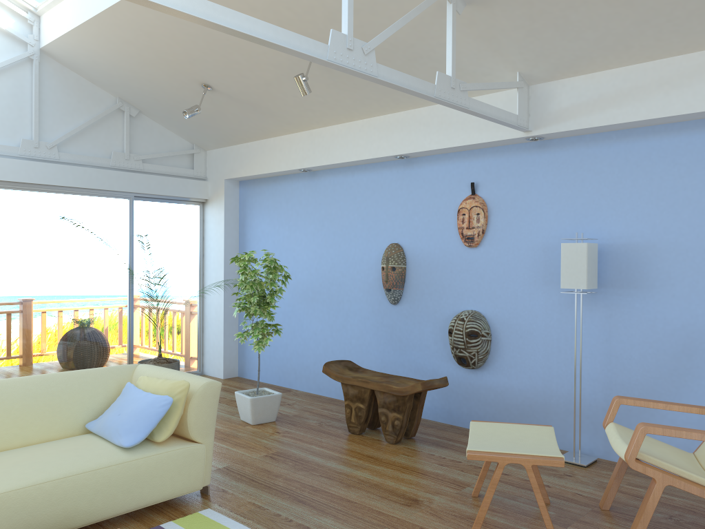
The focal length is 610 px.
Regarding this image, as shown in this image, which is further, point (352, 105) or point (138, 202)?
point (138, 202)

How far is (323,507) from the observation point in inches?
129

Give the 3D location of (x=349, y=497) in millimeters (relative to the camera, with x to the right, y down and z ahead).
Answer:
(-17, 1303, 3414)

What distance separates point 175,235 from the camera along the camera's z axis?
6753 millimetres

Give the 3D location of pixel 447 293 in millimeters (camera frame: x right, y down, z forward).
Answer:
(769, 238, 4962)

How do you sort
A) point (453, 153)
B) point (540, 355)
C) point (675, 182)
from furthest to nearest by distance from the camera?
point (453, 153)
point (540, 355)
point (675, 182)

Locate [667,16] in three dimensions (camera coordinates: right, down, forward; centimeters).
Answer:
(173, -136, 335)

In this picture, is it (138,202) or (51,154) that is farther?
(138,202)

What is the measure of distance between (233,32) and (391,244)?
3.09 m

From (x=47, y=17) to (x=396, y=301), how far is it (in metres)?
4.04

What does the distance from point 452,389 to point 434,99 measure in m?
2.48

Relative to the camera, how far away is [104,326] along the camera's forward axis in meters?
6.13

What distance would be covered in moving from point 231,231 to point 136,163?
1.22 m

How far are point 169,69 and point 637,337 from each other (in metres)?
4.33

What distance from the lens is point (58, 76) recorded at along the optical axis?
5802mm

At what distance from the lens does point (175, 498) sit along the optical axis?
3.38 metres

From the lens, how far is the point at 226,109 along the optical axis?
19.1 feet

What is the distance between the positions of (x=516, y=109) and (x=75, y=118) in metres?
4.18

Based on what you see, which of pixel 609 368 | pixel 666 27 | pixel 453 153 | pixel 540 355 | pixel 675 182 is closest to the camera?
pixel 666 27

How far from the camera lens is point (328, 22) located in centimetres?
417

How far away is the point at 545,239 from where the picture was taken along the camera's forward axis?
14.4 ft

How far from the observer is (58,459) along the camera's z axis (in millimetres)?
2928

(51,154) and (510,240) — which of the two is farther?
(51,154)
